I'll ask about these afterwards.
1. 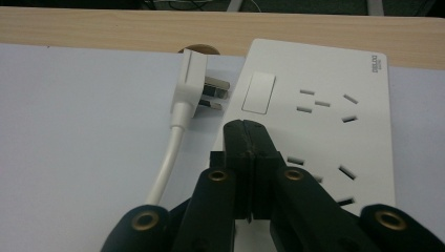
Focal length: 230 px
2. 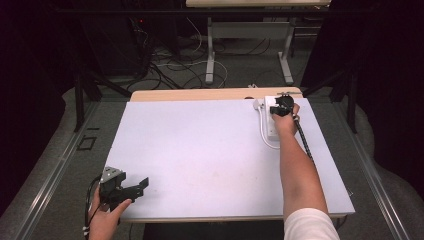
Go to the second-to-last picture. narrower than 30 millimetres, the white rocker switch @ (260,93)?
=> Yep.
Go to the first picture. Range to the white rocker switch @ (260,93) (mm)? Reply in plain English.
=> It's about 134 millimetres away.
